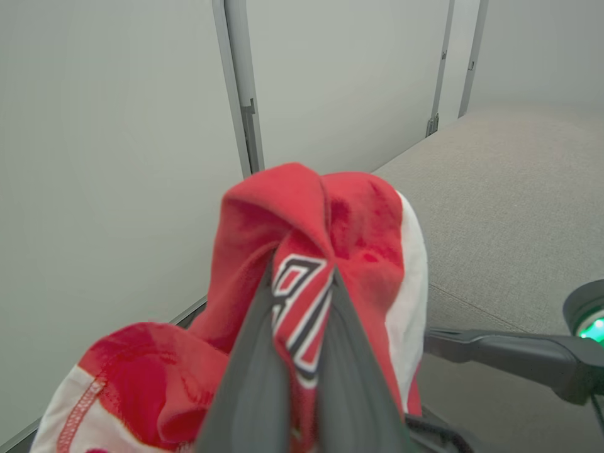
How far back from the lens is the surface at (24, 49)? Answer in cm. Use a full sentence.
The range from the camera to the surface at (24, 49) is 38.3 centimeters.
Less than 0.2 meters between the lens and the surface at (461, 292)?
No
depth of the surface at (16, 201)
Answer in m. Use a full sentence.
From where the picture was taken, the surface at (16, 201) is about 0.439 meters away.
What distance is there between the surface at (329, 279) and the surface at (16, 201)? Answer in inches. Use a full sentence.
The direct distance between the surface at (329, 279) and the surface at (16, 201) works out to 22.0 inches.
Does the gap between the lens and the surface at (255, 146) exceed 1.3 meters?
No
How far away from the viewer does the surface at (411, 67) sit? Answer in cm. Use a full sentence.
The camera sees the surface at (411, 67) at a depth of 109.9 centimeters.
